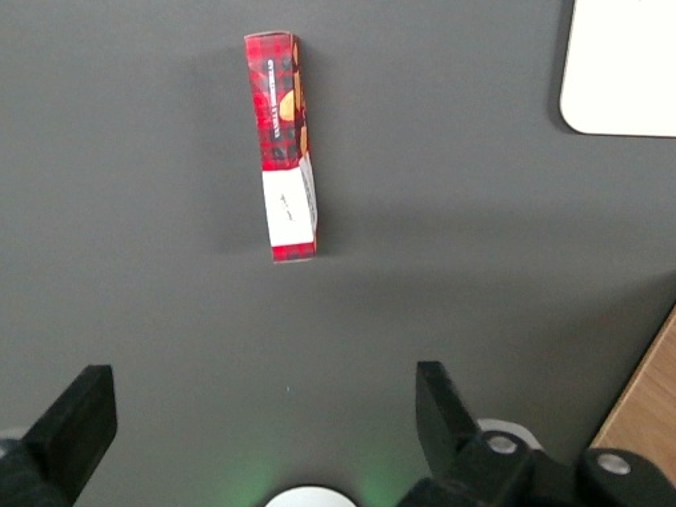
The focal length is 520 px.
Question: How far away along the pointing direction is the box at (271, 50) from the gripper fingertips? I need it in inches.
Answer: The gripper's remaining advance to be level with the box at (271, 50) is 12.7 inches.

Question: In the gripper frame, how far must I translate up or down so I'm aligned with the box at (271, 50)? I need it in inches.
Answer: In the wrist view, the vertical jog that puts the tool tip in line with the box at (271, 50) is 5.3 inches up.

